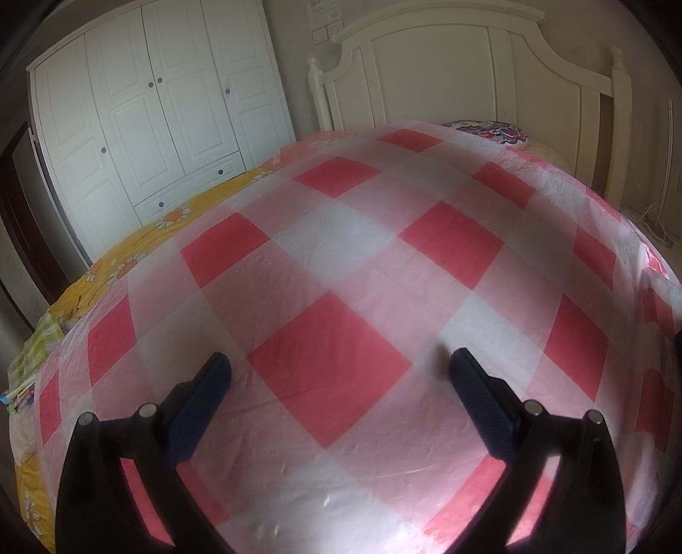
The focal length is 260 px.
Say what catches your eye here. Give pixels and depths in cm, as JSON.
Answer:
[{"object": "yellow flowered sheet", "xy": [141, 252], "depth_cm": 81.0}, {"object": "white wardrobe", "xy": [149, 114], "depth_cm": 104.2}, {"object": "patterned pillow", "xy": [489, 129], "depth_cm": 54.9}, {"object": "white headboard", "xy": [469, 72], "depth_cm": 64.3}]

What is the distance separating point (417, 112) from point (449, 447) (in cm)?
119.1

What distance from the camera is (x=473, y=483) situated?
7.8 centimetres

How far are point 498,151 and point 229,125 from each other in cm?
174.7

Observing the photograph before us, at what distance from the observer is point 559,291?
5.29 inches

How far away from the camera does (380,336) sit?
123 millimetres

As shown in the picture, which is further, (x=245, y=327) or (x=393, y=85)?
(x=393, y=85)

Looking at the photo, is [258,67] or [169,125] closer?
[169,125]

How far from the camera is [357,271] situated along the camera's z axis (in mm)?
146

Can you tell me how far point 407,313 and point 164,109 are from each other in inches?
71.79

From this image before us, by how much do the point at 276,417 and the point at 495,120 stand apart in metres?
1.06

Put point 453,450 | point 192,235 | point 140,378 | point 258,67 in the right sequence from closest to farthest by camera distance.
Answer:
point 453,450 → point 140,378 → point 192,235 → point 258,67

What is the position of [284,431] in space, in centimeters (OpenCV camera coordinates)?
(-2.4, 6.4, 9.7)

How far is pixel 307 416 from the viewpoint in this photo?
0.10 metres

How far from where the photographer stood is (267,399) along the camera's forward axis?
106mm

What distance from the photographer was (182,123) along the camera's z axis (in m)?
1.22

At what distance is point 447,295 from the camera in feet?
0.44

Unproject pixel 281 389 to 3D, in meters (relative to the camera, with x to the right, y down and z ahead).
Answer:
(-0.026, 0.049, 0.109)
